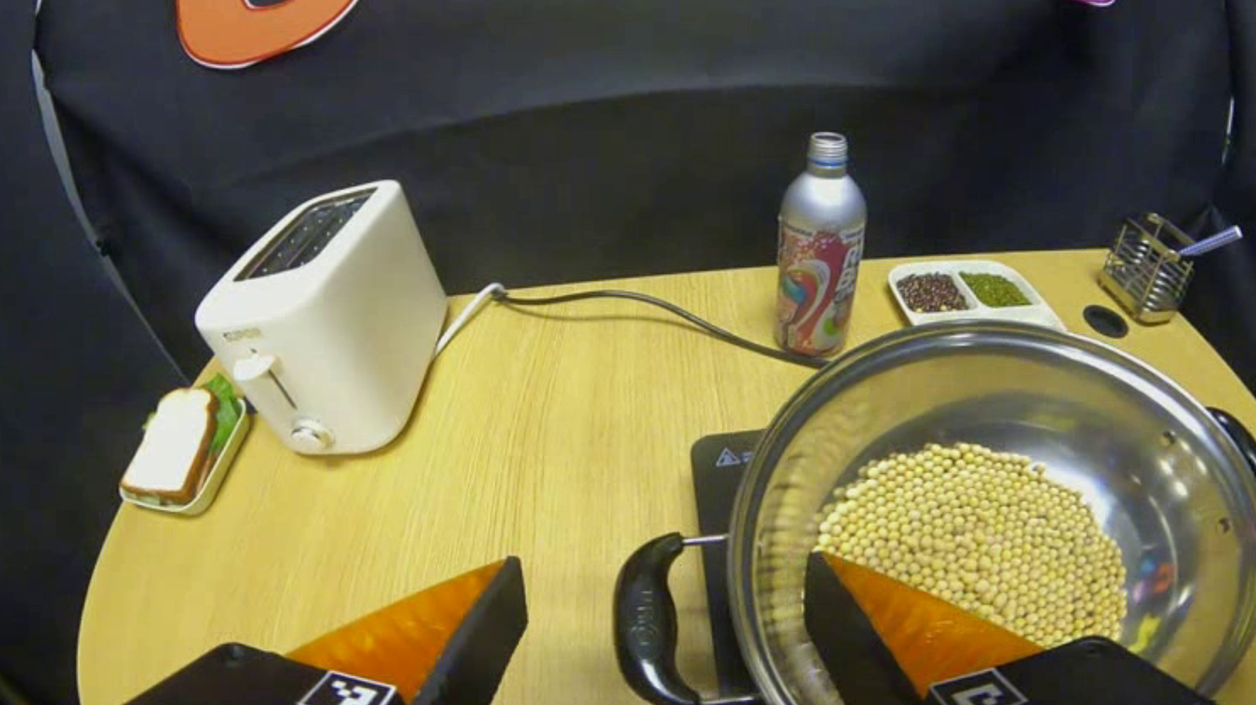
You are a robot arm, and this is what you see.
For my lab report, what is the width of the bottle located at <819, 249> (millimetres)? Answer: 57 millimetres
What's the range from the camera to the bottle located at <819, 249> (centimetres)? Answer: 34.5 centimetres
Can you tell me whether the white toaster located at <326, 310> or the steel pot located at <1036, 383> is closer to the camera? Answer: the steel pot
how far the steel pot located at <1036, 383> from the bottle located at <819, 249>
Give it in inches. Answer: 6.7 inches
